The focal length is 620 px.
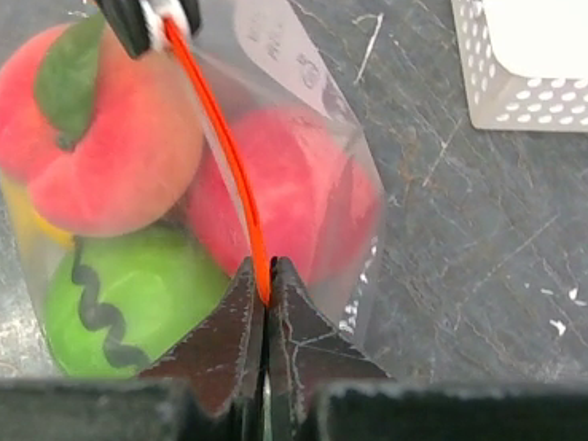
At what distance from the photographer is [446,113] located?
17.36 inches

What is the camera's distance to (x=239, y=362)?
0.283 ft

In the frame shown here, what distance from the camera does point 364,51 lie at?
1.486 ft

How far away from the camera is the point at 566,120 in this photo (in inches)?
16.51

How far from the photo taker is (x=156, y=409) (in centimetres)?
3.4

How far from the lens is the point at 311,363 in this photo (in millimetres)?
85

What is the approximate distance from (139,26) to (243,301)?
81 mm

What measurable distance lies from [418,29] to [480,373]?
0.252m

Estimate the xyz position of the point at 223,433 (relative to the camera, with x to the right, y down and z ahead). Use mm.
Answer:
(-5, 16, 46)

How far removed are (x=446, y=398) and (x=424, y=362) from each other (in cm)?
35.7

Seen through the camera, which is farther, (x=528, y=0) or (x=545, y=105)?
(x=528, y=0)

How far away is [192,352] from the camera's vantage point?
90mm

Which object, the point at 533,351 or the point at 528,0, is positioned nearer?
the point at 533,351

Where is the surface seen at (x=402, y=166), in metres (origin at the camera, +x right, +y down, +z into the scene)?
(0.073, -0.037, 0.422)

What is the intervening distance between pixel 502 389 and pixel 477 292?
1.236ft

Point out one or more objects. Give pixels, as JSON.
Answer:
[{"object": "peach fruit", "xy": [93, 129]}]

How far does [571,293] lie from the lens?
401 mm

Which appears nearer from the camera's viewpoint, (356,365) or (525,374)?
(356,365)
